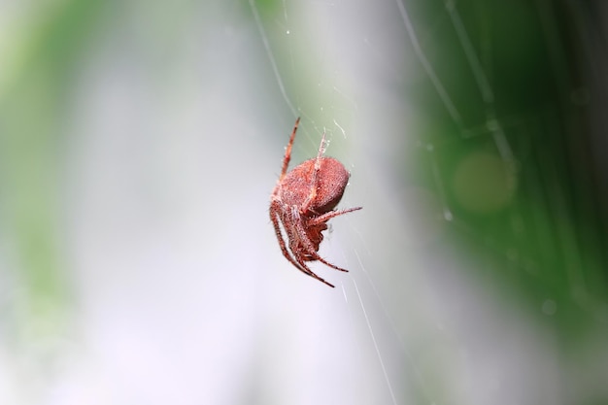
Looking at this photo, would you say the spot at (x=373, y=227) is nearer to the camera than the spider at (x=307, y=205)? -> no
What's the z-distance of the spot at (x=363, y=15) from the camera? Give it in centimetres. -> 14.1 centimetres
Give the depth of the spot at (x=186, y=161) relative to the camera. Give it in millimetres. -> 140 millimetres
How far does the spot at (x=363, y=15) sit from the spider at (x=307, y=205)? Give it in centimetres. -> 3.8 centimetres
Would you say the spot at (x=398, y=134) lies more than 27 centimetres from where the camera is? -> no
